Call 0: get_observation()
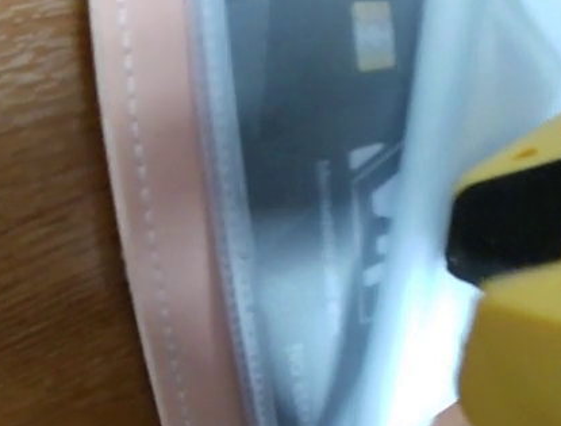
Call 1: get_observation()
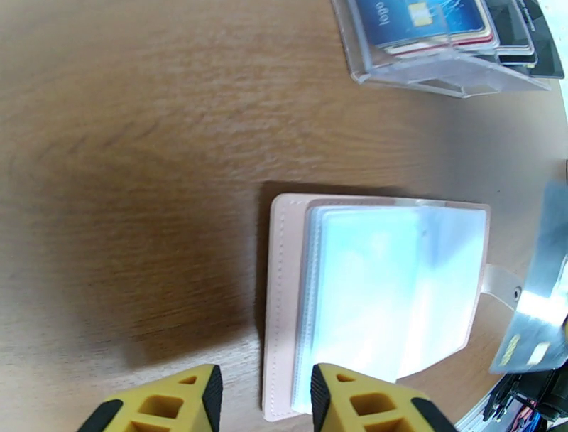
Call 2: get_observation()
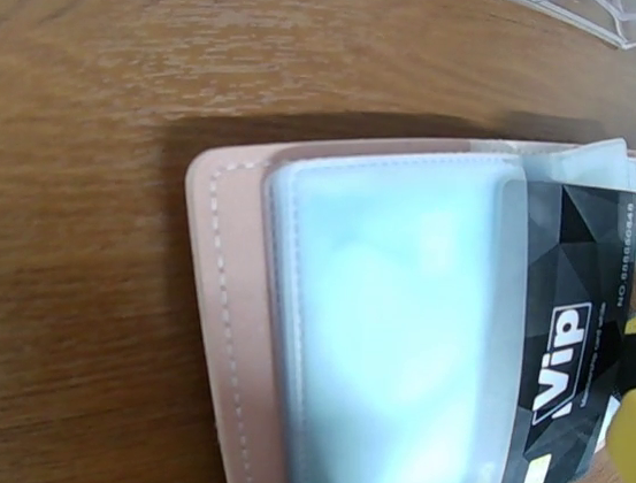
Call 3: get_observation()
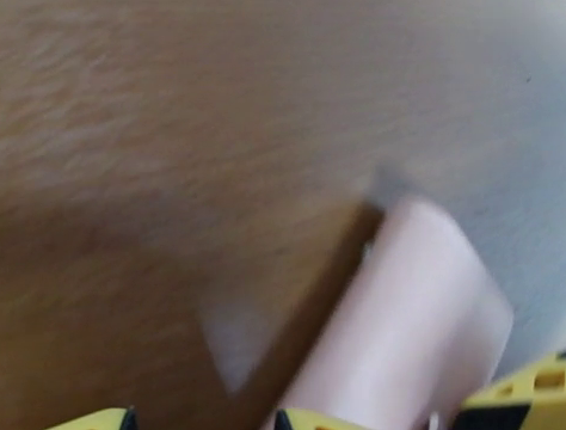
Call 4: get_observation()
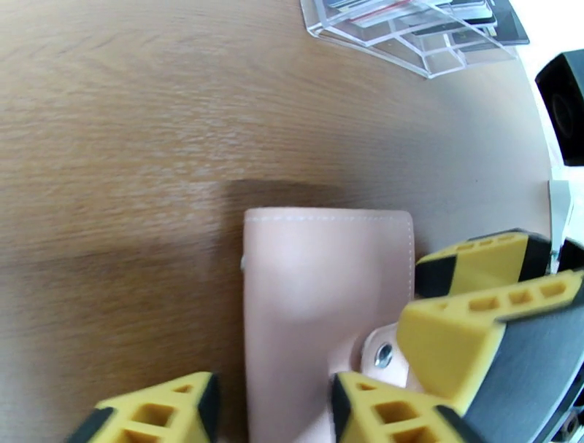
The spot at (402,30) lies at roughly 0.110 m from the camera.
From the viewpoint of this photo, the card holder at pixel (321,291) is 0.093 m away.
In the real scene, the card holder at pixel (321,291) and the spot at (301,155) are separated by 0.048 m, point to point.
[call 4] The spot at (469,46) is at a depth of 0.113 m.
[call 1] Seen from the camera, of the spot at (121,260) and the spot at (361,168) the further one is the spot at (361,168).
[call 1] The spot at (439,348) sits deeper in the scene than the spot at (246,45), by 0.063 m.
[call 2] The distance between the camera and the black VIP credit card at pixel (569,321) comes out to 0.097 m.
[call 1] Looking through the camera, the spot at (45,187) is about 0.080 m away.
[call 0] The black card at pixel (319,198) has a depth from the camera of 0.091 m.
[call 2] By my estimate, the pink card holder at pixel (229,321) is 0.076 m from the camera.
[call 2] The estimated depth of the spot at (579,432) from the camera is 0.105 m.
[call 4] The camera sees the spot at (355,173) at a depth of 0.121 m.
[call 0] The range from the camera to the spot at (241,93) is 0.080 m.
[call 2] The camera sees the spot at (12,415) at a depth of 0.066 m.
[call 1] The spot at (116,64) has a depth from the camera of 0.082 m.
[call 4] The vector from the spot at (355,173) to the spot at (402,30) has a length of 0.075 m.
